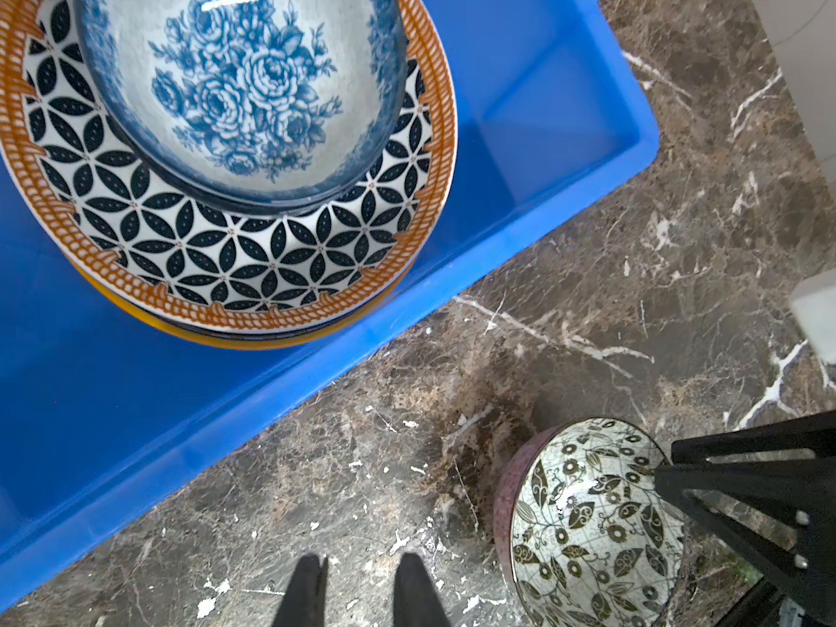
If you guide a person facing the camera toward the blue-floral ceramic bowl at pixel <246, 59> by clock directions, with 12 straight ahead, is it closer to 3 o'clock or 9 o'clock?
3 o'clock
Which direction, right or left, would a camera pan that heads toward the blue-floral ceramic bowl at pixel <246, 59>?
left
